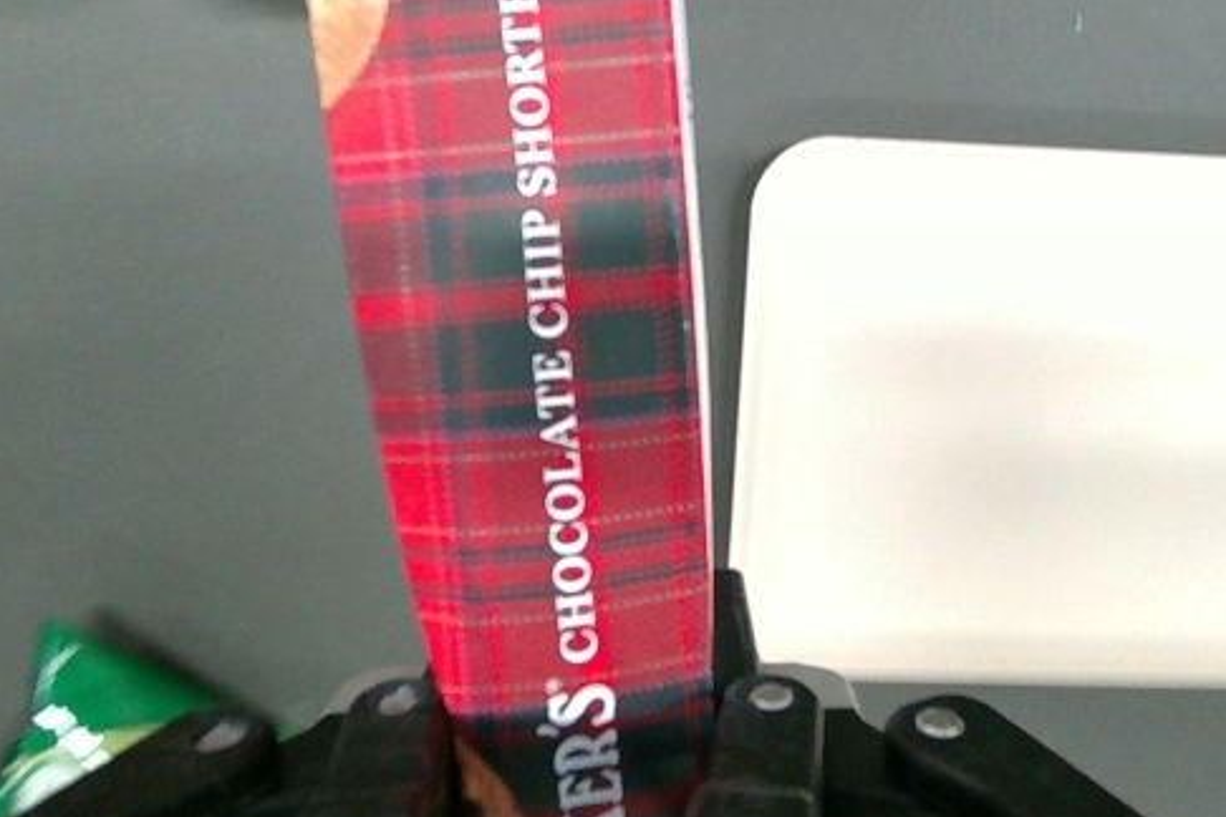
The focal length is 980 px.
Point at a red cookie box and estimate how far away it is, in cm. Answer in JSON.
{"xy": [518, 303], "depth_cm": 10.5}
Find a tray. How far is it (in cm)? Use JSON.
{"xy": [1106, 404], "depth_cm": 49.6}
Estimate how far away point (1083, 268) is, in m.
0.482
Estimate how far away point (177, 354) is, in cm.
47.0
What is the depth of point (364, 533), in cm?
49.3
